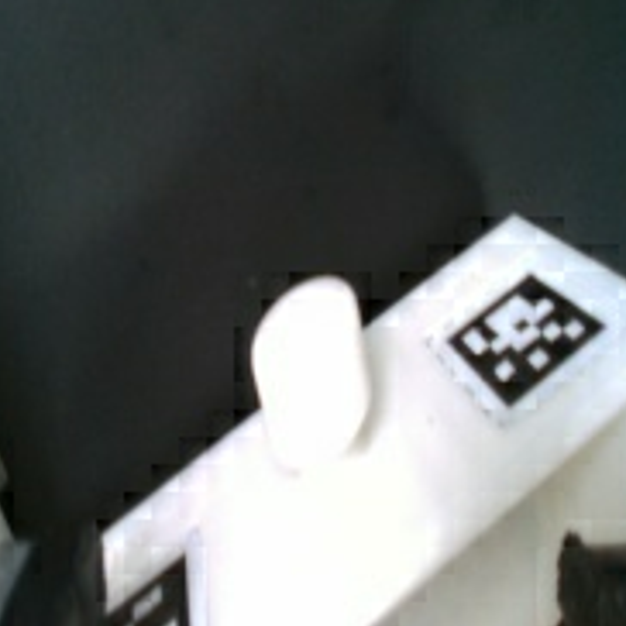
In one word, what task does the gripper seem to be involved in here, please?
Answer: Manipulation
what depth is the spot at <479, 225> at
[millimeters]
Answer: 134
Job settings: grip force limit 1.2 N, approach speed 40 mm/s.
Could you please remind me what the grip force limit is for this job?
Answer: 1.2 N
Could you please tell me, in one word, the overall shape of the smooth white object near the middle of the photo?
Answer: Oval
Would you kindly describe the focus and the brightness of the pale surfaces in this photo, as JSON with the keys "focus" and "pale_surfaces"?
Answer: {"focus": "blurry", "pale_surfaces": "overexposed"}
Could you estimate how far the spot seen at <307, 369> is from the camera? [millimeters]
Answer: 94
Is distance camera to the spot at <352, 552> smaller than 40 mm? True or false?
Answer: False.
